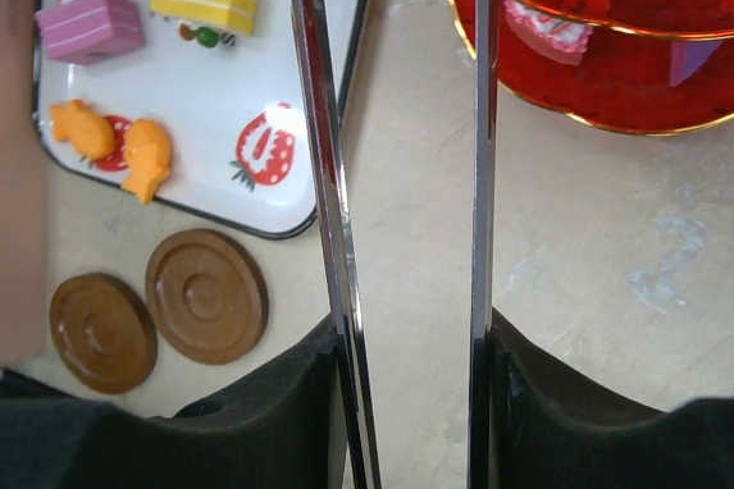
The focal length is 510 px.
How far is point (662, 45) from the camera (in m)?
0.270
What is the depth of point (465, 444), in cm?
36.2
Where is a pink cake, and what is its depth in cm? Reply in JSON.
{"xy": [90, 28], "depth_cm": 34.8}
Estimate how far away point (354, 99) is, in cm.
33.5
